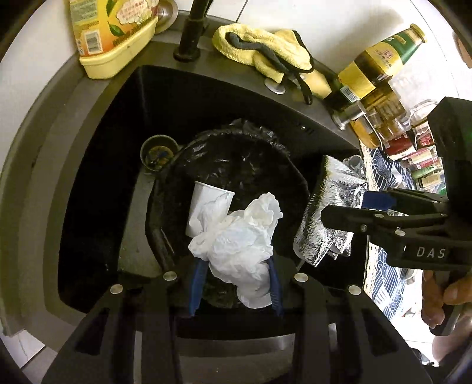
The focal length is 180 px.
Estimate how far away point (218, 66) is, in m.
0.213
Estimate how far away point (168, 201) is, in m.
0.219
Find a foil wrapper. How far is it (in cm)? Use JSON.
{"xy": [341, 187], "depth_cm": 13.6}
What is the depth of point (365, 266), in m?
0.225
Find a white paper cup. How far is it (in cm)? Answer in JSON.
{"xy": [205, 193], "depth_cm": 26.7}
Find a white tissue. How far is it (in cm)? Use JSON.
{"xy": [235, 242], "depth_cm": 8.9}
